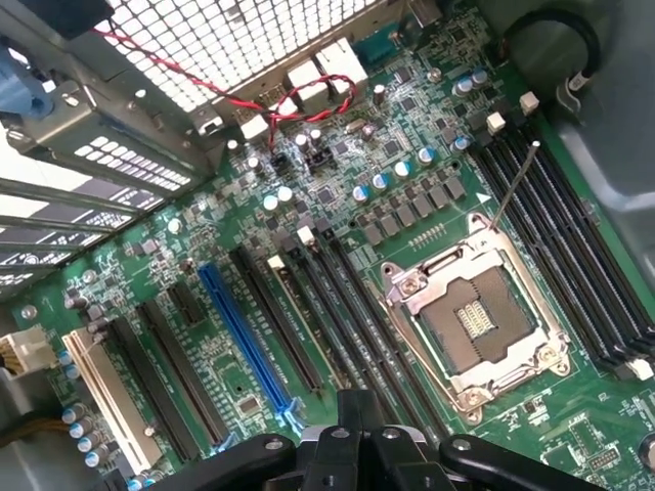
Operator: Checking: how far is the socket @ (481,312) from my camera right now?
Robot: The camera is 22.4 centimeters from the socket @ (481,312).
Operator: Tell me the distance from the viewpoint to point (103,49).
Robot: 13.0 centimeters from the camera.
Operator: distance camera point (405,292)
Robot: It's about 22.1 centimeters away.
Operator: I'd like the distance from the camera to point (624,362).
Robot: Point (624,362) sits about 20.2 centimeters away.
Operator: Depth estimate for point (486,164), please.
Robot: Close to 22.2 centimeters.
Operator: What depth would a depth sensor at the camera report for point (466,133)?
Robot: Its depth is about 22.6 centimeters.
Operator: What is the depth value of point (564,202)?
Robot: Depth: 22.1 centimeters.
